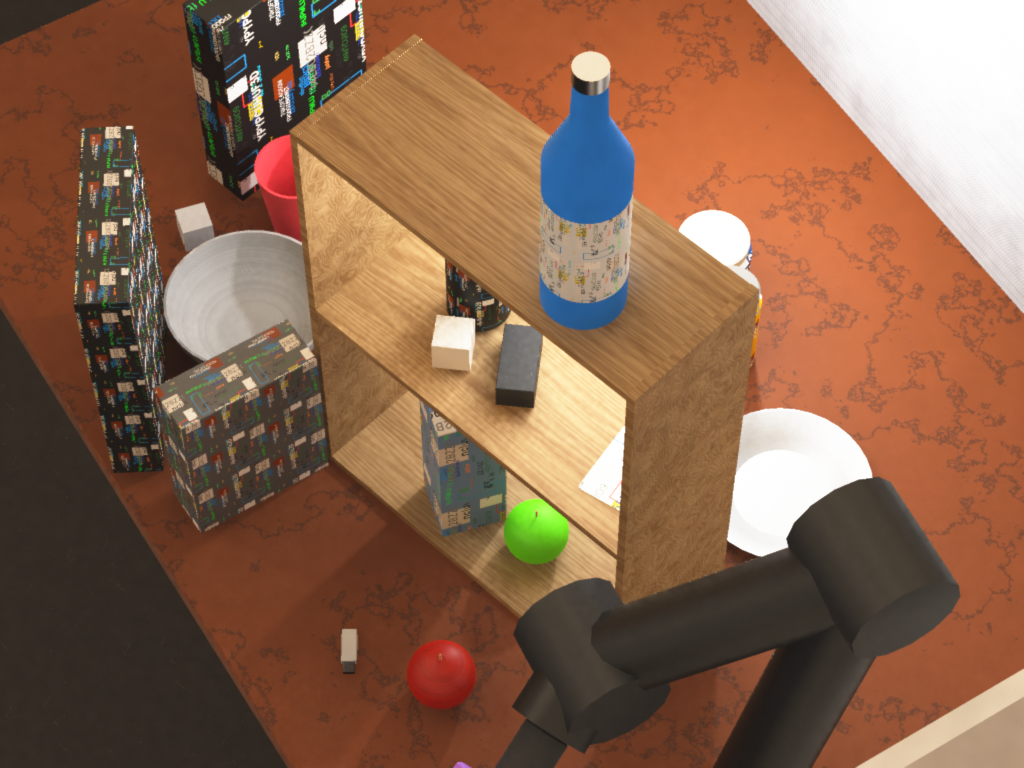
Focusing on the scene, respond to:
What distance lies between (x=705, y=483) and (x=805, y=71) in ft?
2.681

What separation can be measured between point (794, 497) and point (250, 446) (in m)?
0.578

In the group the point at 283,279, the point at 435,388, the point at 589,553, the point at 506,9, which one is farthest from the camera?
the point at 506,9

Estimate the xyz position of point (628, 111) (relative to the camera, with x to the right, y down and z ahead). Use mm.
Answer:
(136, -319, 3139)

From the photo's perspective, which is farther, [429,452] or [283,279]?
[283,279]

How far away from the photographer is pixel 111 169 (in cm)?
269.6

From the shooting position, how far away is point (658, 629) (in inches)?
88.16

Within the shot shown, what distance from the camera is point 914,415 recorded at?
2.902m

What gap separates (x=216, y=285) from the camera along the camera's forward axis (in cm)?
297.9

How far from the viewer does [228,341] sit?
295.4 cm

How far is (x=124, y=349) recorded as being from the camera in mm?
2672

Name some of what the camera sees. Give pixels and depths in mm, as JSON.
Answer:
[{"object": "plug", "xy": [349, 650], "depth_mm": 2736}, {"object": "box", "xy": [243, 425], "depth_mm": 2713}]

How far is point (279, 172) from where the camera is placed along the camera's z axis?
3.015 meters

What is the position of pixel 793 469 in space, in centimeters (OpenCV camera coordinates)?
(30.0, 9.1, 286.0)

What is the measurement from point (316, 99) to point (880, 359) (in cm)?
70.2

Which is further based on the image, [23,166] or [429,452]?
[23,166]

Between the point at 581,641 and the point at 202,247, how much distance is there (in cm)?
86.3

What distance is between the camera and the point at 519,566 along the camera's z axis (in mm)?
2788
